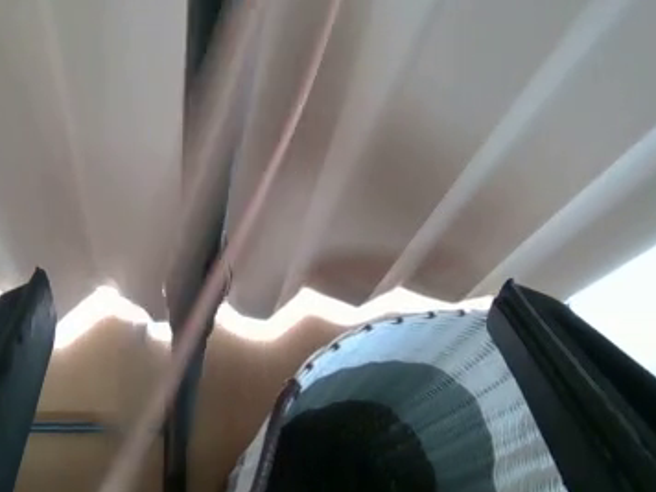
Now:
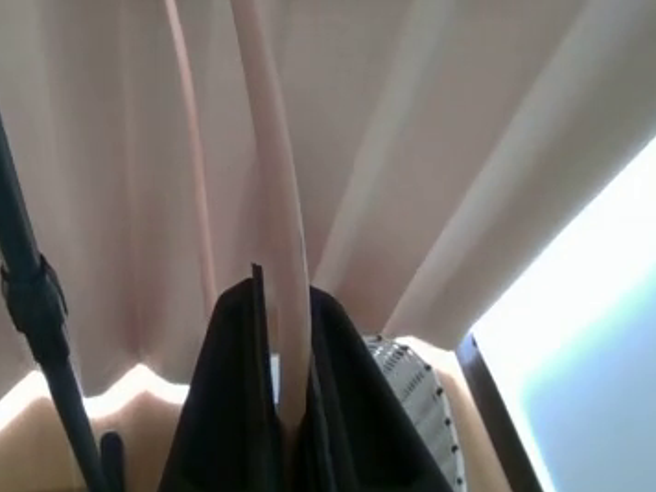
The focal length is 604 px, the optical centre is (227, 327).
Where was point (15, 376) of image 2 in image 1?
[84, 291]
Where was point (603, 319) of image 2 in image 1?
out of view
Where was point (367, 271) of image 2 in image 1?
[475, 228]
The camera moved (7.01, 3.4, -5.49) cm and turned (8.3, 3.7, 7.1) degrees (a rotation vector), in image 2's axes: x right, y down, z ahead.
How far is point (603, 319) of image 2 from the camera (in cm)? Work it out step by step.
In image 1: out of view, so can't triangulate
Depth by eye ≈ 88.5 cm
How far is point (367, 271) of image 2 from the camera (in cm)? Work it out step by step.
In image 1: (475, 228)
Lens distortion: small
Corrected for the turn = (475, 228) rotated by (-8.3, -3.7, -7.1) degrees = (419, 291)
Parallax in x = 419 - 367 = 52 px
Pixels from centre = 419 - 227 = 192 px
Depth = (focal length × move right - pixels from centre × move ahead) / parallax = (604 × 7.01 - 192 × (-5.49)) / 52 = (4234.04 - (-1054.08)) / 52 = 5288.12 / 52 = 101.7 cm
